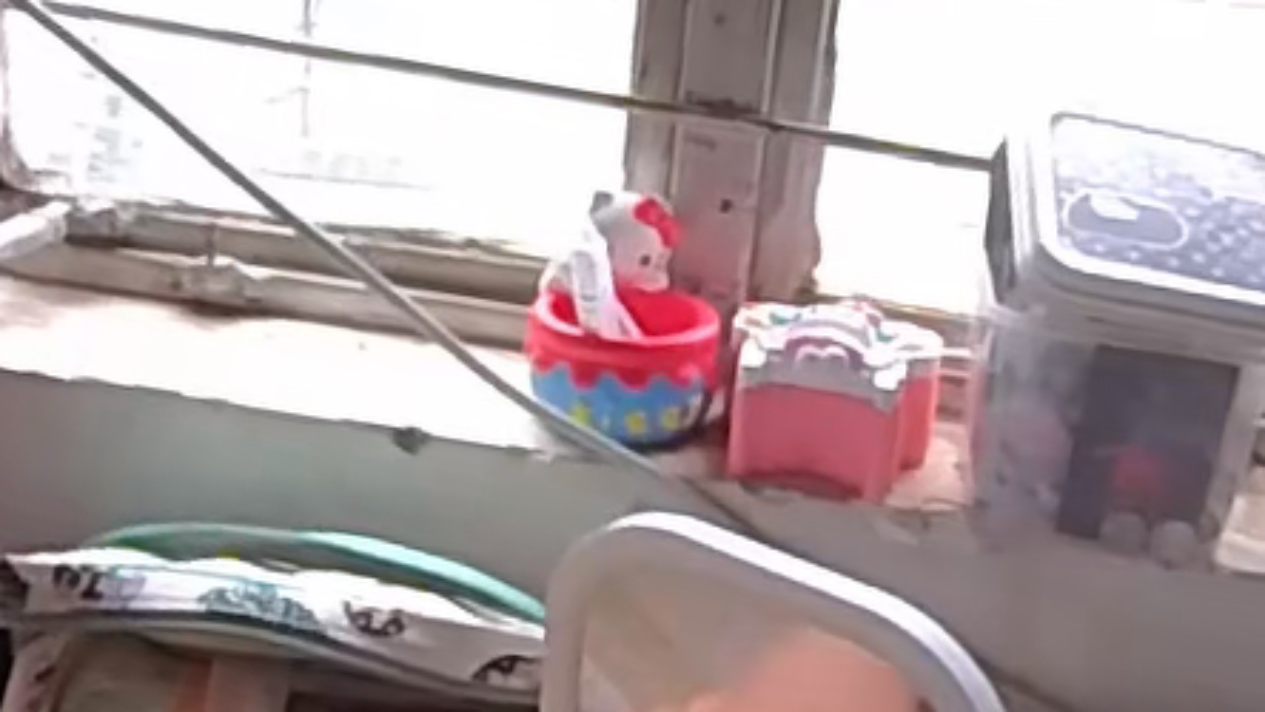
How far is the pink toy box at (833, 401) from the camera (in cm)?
69.5
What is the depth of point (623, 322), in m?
0.684
